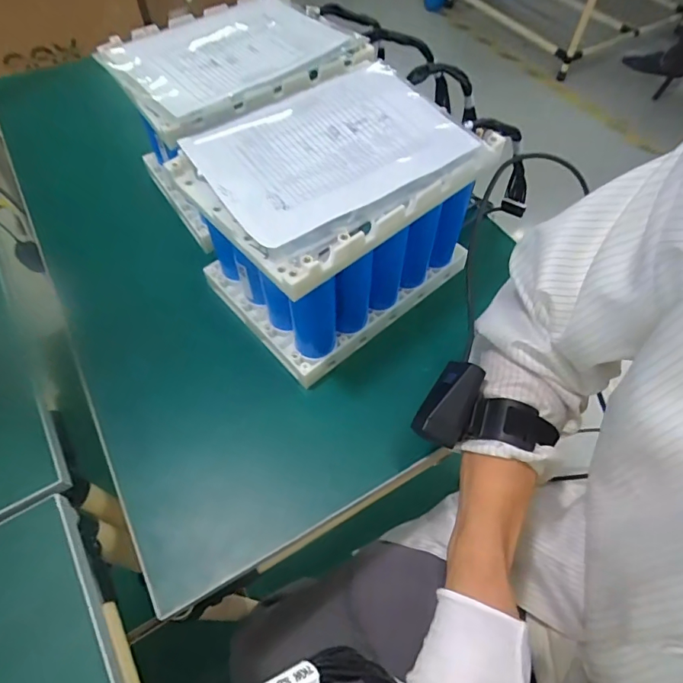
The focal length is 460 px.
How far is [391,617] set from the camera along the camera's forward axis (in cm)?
48.1

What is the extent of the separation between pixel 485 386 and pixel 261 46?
0.41 meters

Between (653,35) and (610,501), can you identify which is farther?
(653,35)

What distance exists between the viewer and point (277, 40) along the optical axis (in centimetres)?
48.8

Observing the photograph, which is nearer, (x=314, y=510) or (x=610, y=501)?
(x=610, y=501)

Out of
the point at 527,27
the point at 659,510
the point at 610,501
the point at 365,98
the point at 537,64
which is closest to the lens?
the point at 659,510

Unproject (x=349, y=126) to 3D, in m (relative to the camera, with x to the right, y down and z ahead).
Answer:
(0.007, -0.189, 0.406)

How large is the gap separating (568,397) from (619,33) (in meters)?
2.08

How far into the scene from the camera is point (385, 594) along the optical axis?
0.48 m

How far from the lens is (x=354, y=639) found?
488 millimetres

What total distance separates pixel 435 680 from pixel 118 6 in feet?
5.94

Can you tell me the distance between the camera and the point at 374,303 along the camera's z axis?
0.47 m

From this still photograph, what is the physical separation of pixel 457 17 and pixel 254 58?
7.332 feet

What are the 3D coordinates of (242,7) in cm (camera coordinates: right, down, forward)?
(-10.9, -36.8, 50.9)

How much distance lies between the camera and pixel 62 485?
33.1 cm

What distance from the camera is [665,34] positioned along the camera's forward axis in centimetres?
183.5

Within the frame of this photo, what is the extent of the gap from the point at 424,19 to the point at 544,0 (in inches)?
21.87

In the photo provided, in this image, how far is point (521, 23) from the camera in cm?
206.4

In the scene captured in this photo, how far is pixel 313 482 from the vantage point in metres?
0.42

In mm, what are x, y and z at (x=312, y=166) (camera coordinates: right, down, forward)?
(-24, -144, 380)

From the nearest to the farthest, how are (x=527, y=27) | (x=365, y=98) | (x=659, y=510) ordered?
(x=659, y=510) → (x=365, y=98) → (x=527, y=27)

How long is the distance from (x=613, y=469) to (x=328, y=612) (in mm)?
333

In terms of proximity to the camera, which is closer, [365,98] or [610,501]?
[610,501]
